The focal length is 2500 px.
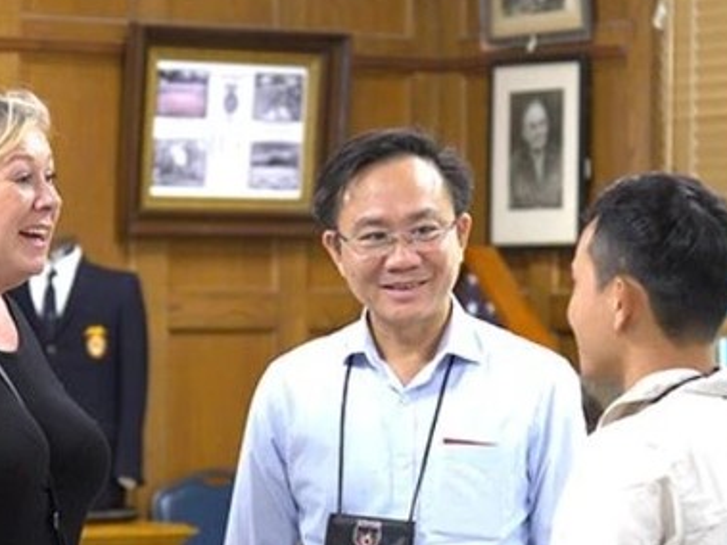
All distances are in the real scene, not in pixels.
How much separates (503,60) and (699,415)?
6.31 meters

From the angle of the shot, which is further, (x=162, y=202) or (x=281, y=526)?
(x=162, y=202)

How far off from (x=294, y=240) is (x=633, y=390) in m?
6.32

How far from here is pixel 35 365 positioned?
3648 millimetres

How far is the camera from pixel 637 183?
9.92ft

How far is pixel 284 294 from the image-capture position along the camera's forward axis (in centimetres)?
918

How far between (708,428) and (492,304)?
5.71 metres

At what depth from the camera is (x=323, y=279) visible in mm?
9256

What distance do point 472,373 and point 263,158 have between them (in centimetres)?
534

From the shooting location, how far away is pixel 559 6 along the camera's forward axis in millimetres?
8860

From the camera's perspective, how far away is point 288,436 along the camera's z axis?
3773mm

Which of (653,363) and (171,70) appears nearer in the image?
(653,363)

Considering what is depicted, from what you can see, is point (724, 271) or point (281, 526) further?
point (281, 526)

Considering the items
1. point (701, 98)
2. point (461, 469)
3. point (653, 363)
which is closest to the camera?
point (653, 363)

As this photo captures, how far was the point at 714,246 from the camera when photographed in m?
2.97

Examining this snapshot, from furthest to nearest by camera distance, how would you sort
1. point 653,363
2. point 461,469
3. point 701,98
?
point 701,98 > point 461,469 > point 653,363

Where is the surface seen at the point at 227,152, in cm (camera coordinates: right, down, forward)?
(-49, -43, 899)

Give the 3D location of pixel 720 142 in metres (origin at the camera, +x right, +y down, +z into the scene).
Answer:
(1.20, -0.44, 8.38)

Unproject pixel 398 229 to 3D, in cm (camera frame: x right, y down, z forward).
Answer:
(5, -6, 370)

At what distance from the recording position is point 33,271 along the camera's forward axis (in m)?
3.64

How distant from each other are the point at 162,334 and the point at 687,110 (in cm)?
204

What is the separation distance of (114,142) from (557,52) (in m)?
1.61

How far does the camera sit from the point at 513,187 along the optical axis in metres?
9.04
